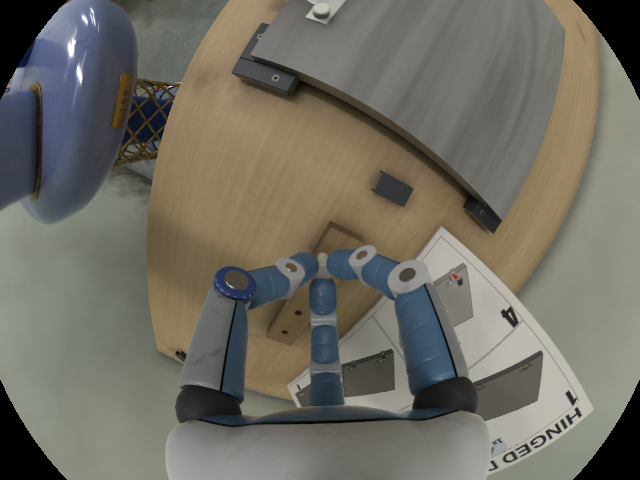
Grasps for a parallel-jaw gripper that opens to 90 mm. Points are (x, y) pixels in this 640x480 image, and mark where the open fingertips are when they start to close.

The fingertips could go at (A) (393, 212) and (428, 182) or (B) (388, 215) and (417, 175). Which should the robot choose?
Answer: B

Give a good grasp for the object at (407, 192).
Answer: [[380, 206], [401, 168]]

